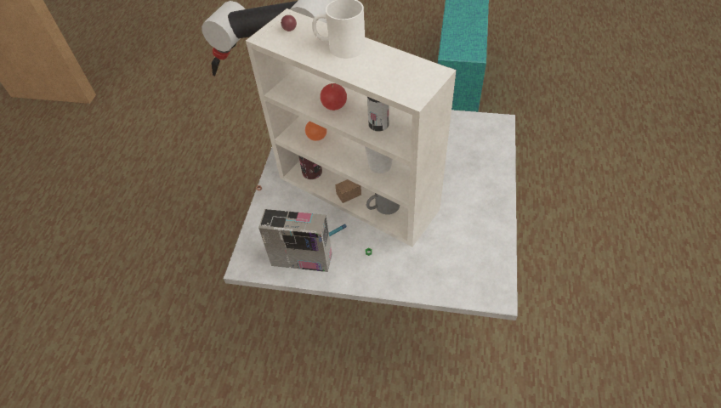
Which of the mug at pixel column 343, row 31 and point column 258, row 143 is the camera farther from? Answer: Point column 258, row 143.
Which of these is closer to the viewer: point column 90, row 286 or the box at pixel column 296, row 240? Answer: The box at pixel column 296, row 240.
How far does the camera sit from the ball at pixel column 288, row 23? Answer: 1.33 metres.
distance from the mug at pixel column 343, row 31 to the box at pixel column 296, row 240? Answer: 0.54 metres.
